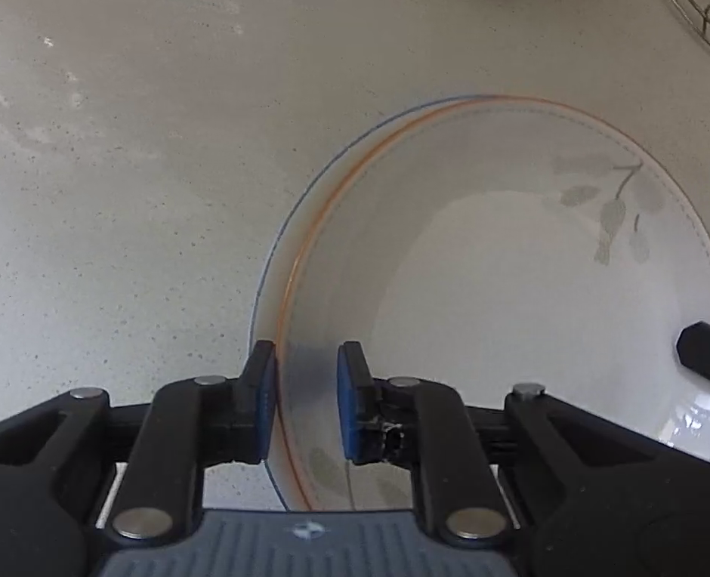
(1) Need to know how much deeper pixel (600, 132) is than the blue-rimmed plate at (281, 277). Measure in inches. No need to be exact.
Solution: It's 1 inch deeper.
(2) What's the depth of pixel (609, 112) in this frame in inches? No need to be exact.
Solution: Roughly 11 inches.
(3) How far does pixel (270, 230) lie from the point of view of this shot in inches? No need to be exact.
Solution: The camera is 9 inches from pixel (270, 230).
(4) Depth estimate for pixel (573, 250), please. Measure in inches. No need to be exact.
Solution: I'd estimate 9 inches.
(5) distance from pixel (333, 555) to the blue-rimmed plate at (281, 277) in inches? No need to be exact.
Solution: 5 inches or so.
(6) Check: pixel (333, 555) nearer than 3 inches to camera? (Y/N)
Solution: Y
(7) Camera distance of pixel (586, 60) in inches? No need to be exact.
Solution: 11 inches or so.
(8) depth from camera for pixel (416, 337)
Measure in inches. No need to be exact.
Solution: I'd say 8 inches.
